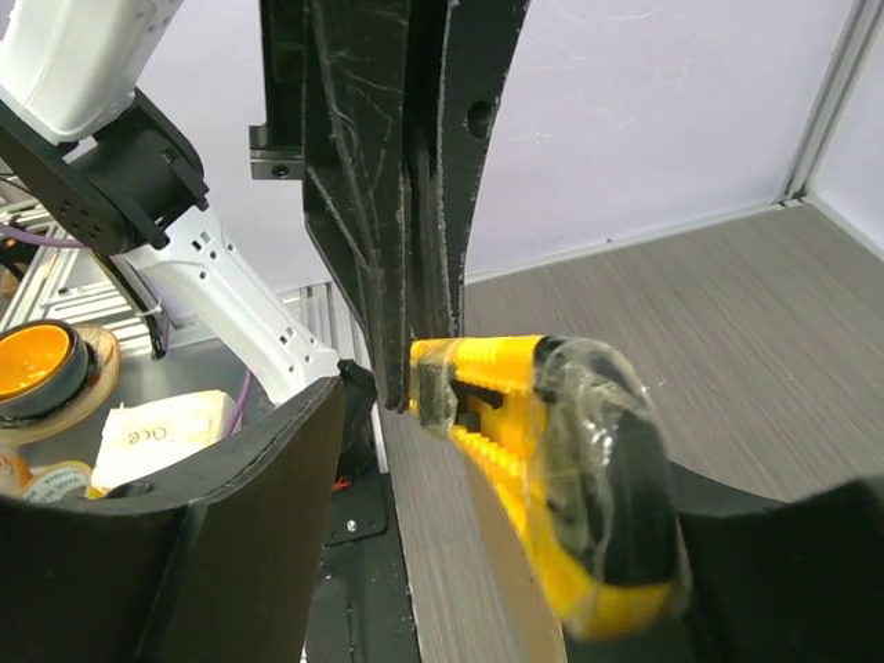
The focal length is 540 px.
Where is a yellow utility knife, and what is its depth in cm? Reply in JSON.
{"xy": [582, 404], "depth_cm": 6.2}
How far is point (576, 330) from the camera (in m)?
0.713
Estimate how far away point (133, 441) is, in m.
0.582
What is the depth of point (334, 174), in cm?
16.6
